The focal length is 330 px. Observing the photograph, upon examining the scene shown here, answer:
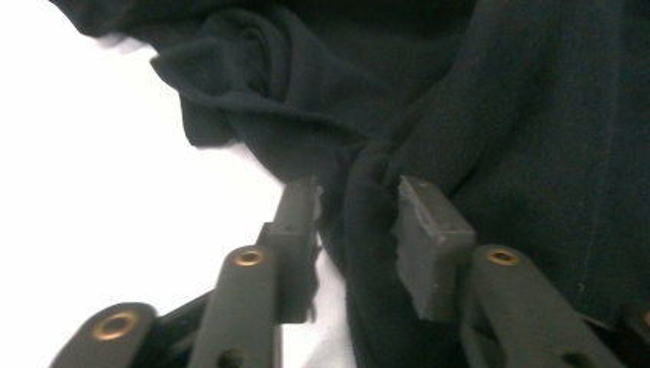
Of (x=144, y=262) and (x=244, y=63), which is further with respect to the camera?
(x=244, y=63)

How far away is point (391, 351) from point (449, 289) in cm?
3.4

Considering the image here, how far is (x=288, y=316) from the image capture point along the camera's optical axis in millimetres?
73

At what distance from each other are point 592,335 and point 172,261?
130 mm

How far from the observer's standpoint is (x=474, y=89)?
10.5 cm

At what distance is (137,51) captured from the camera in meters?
0.196

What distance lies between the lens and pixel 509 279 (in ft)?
0.206

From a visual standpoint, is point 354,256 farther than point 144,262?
No

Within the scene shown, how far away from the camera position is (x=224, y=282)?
64 mm

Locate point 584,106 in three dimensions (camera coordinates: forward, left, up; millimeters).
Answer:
(100, -79, 24)

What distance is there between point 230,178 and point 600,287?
137 millimetres

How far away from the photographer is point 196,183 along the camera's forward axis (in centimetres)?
14.9

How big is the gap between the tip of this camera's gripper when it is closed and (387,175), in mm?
19

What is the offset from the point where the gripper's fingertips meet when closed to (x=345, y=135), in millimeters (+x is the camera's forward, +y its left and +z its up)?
(30, 1, 28)

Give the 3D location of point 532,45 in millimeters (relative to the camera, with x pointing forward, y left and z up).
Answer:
(99, -62, 42)

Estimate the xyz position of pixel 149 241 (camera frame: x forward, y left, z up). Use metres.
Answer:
(0.136, 0.072, -0.024)

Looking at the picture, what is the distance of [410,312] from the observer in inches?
3.81

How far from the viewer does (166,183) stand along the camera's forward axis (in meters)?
0.149

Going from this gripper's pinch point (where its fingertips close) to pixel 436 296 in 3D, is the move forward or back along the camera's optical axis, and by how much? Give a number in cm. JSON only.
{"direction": "back", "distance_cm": 3.7}

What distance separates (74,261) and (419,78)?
17.1 centimetres

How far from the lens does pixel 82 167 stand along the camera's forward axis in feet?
0.506

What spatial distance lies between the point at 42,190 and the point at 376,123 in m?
0.154

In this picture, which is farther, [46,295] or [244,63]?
[244,63]

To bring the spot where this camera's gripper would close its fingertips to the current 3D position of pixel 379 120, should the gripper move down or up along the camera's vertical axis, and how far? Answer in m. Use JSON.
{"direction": "up", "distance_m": 0.037}

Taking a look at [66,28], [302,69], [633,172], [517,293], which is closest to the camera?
[517,293]

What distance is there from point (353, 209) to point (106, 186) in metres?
0.114

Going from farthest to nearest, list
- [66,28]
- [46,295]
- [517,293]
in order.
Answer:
[66,28] > [46,295] > [517,293]
